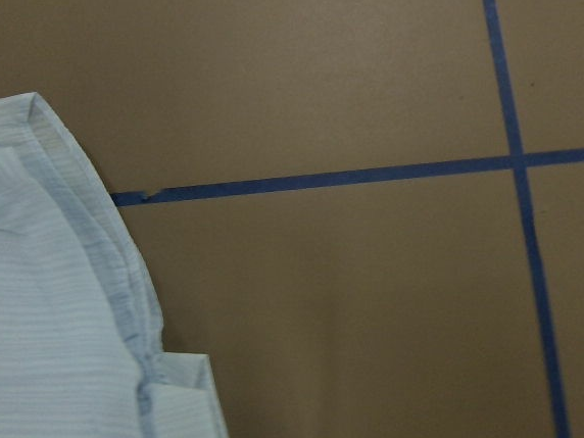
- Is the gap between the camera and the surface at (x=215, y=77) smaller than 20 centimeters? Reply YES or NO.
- NO
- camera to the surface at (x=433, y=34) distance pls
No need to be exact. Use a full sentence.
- The range from the camera to the surface at (x=433, y=34) is 35 centimeters.
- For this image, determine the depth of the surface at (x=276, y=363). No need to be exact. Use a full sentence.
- From the viewpoint of this photo, the surface at (x=276, y=363) is 31 centimeters away.
